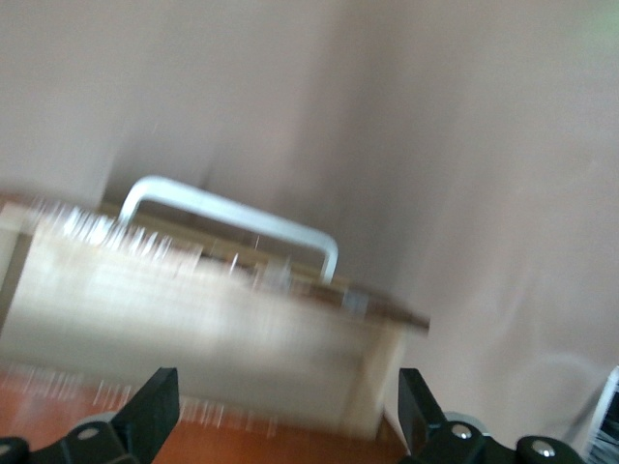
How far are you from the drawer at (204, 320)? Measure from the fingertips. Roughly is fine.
Roughly 19 centimeters.
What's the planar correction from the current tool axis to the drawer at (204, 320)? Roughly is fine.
9 centimeters left; 3 centimeters down.
